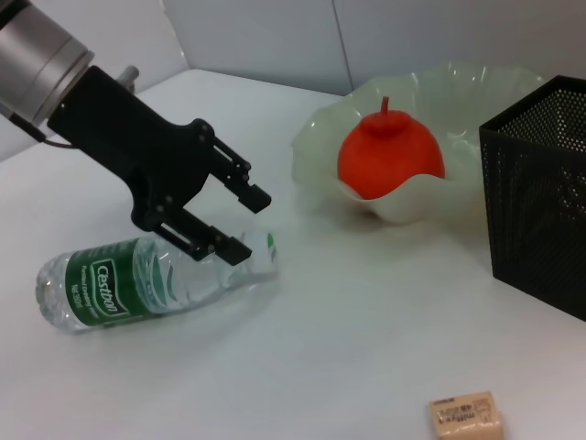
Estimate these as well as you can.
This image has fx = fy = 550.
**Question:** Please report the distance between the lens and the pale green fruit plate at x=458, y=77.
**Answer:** 51.1 centimetres

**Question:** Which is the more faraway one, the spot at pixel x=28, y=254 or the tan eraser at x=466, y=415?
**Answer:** The spot at pixel x=28, y=254

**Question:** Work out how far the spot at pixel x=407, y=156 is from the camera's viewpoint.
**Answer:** 42.5 centimetres

